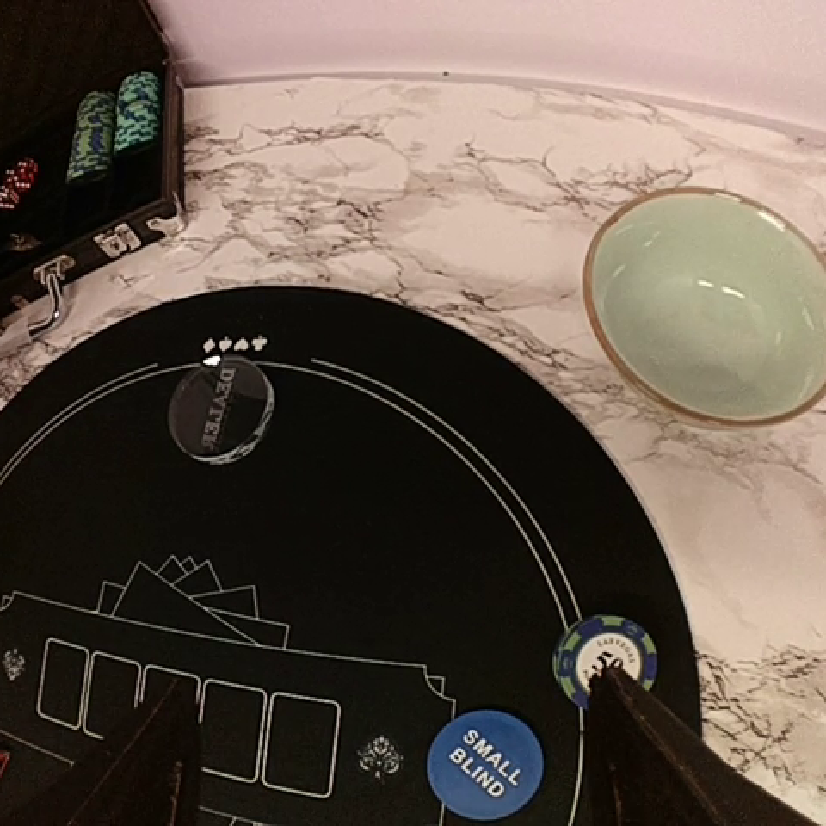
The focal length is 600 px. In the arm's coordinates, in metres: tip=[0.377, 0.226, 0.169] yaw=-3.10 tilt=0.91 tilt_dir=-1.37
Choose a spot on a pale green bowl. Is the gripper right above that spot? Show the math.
Pale green bowl: at (715, 305)
Going straight down, the gripper lands at: (466, 686)
Gap right in the image ≈ 0.132 m
Gap up in the image ≈ 0.158 m
Image right, in the arm's axes = (cos(yaw), sin(yaw)) = (cos(-3.10), sin(-3.10)) = (-0.999, -0.042)
Image up, in the arm's axes = (-sin(yaw), cos(yaw)) = (0.042, -0.999)
Move = gap right × image right + gap up × image up = 0.132 × (-0.999, -0.042) + 0.158 × (0.042, -0.999) = (-0.125, -0.163) m
Goal = tip + move = (0.377, 0.226) + (-0.125, -0.163) = (0.252, 0.063) m
Length of the move = √((-0.125)² + (-0.163)²) = 0.205 m
Lined up (within 0.02 m)? 0.205 ≥ 0.02, so no
